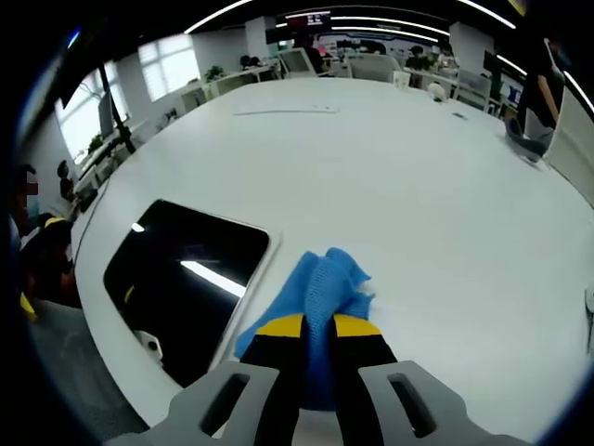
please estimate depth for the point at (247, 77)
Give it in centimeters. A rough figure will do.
Approx. 305 cm
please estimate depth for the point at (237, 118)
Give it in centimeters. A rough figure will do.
Approx. 44 cm
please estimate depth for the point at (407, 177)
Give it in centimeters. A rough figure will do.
Approx. 21 cm
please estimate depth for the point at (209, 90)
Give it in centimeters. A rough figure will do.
Approx. 273 cm
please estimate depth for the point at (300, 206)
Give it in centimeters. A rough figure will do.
Approx. 20 cm
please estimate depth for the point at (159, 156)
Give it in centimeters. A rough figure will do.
Approx. 38 cm
